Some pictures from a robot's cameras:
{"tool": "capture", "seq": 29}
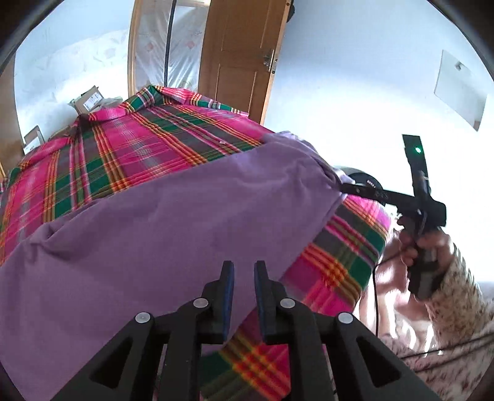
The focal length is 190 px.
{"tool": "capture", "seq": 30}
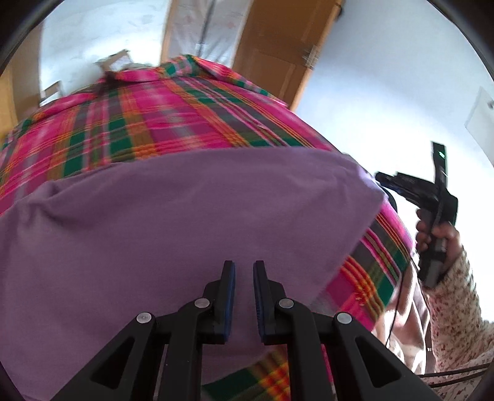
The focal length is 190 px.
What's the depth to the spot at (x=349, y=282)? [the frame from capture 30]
169 millimetres
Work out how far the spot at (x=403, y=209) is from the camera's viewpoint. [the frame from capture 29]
184 millimetres
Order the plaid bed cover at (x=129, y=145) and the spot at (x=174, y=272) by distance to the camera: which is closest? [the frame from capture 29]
the spot at (x=174, y=272)
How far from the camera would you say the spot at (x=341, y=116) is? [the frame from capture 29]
1092 millimetres
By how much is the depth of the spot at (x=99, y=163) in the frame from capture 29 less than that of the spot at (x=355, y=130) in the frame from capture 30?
842 millimetres
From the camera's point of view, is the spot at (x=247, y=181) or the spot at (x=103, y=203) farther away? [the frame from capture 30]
the spot at (x=247, y=181)
